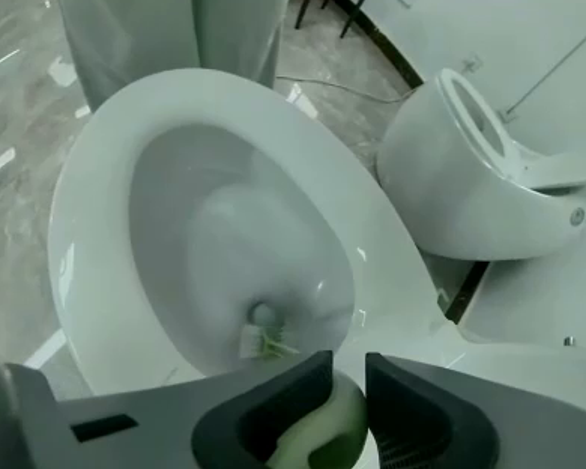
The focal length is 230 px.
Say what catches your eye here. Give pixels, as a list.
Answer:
- toilet brush [313, 445]
- toilet bowl [93, 205]

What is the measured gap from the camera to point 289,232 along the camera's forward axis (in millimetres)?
299

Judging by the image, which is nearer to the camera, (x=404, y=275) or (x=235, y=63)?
(x=404, y=275)

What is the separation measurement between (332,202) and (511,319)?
0.749m

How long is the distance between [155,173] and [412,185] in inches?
26.71

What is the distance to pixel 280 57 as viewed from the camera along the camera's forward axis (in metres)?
0.874

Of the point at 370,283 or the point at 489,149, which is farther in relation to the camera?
the point at 489,149

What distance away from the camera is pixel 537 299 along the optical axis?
0.451m

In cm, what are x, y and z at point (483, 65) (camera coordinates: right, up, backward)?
(92.6, 92.2, -76.8)

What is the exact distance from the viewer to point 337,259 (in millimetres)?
268

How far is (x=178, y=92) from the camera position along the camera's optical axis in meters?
0.232

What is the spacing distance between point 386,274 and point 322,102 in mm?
854

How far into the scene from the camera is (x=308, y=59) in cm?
92.8

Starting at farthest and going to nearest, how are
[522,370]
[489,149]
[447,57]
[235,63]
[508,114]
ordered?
[447,57] → [508,114] → [489,149] → [235,63] → [522,370]

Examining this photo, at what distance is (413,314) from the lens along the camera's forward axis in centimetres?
22.5

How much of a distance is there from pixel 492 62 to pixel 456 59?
0.201 m

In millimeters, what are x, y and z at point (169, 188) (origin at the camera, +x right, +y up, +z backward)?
(-158, 58, -284)

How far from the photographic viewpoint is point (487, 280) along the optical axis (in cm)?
73.6
